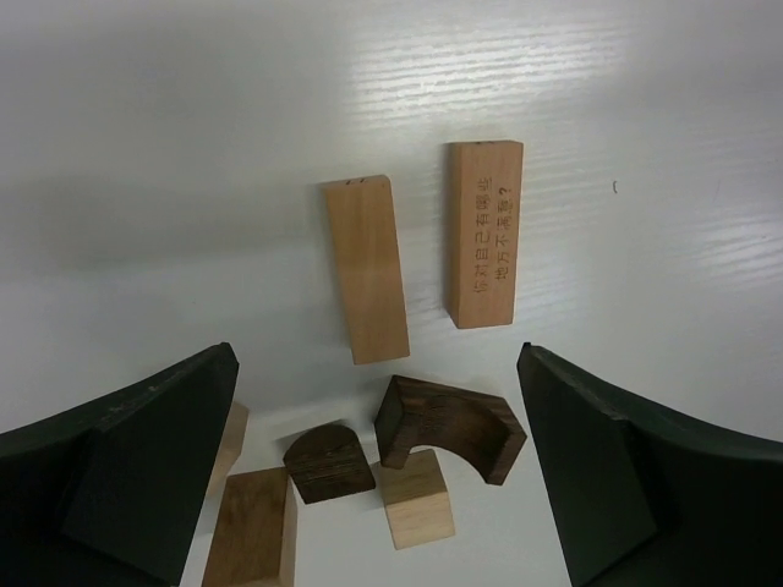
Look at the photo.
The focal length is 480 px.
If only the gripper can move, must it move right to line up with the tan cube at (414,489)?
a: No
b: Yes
b
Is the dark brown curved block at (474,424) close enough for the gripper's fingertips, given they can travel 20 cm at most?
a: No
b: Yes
b
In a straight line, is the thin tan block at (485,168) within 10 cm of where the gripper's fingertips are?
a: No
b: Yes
b
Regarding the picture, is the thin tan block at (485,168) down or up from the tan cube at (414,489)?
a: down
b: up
b
